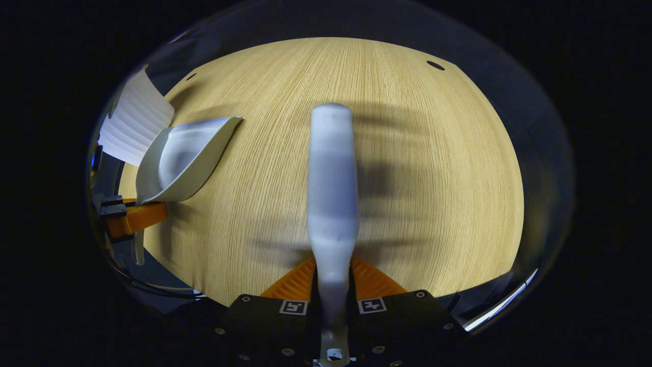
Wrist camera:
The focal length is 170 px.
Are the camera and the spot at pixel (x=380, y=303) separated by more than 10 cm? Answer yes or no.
No
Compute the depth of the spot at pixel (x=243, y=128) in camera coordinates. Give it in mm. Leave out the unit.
191
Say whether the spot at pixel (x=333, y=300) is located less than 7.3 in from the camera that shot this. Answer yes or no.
Yes
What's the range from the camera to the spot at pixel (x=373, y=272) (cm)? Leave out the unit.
10.4
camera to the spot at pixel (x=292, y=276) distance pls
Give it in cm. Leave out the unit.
10.4
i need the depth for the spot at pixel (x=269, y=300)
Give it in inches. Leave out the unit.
2.7
